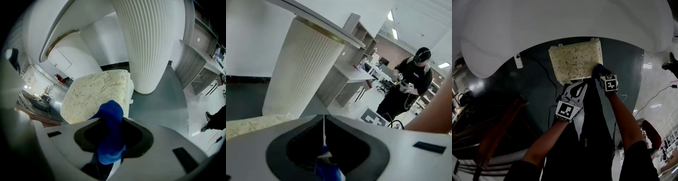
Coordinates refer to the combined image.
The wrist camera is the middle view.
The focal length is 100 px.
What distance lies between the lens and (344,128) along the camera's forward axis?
90 millimetres

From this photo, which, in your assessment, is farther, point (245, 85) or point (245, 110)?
point (245, 85)

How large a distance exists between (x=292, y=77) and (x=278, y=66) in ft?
0.33

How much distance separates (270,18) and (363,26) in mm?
1036

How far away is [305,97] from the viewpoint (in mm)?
532

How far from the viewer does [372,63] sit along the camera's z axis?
3.76 metres

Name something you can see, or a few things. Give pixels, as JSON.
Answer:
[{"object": "seat", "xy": [231, 131]}, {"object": "person", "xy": [413, 81]}]

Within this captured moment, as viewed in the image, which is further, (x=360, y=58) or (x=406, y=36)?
(x=406, y=36)

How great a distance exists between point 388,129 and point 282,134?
88 mm

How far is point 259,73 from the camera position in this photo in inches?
28.30

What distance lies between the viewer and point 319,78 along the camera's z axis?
19.31 inches

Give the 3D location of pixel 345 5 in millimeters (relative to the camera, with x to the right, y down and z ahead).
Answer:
(98, -835, 780)

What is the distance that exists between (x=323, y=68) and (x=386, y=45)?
5.46 metres

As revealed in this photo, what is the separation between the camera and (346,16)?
89.5 centimetres

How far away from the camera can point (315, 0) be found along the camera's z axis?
56.6cm

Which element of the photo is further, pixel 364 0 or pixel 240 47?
pixel 364 0

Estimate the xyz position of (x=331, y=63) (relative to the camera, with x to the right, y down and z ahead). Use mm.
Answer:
(-36, -127, 457)

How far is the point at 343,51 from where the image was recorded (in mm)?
1357
